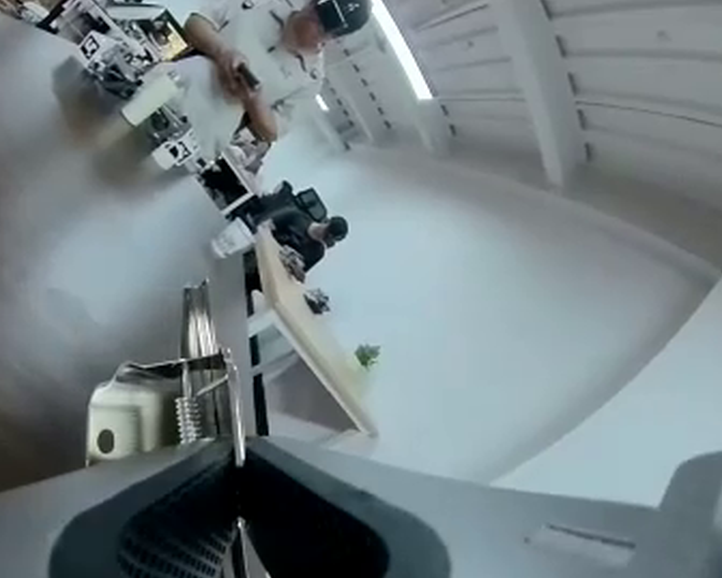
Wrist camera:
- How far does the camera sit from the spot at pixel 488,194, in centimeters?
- 295.6 centimeters
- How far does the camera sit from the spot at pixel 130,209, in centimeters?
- 41.6 centimeters
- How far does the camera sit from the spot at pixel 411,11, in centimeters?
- 268.5 centimeters
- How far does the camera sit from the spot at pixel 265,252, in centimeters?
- 157.3 centimeters
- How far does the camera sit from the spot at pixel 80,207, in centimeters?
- 29.2 centimeters
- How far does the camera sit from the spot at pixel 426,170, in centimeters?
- 389.2 centimeters
